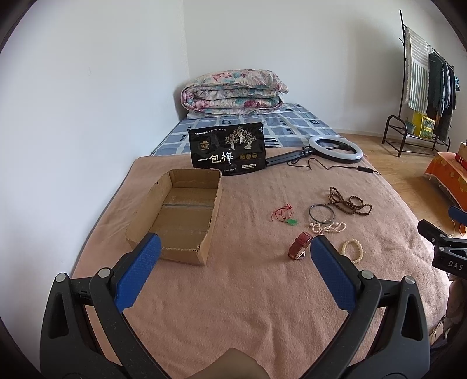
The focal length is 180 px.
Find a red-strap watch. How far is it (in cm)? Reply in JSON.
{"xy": [299, 245], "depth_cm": 29.1}
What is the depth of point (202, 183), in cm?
50.7
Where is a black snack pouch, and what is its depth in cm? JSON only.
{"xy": [227, 150], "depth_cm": 55.5}
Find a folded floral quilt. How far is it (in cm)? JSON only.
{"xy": [233, 91], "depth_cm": 111.6}
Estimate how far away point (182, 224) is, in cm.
40.6
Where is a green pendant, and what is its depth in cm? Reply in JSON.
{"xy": [284, 215], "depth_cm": 41.6}
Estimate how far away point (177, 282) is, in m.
0.29
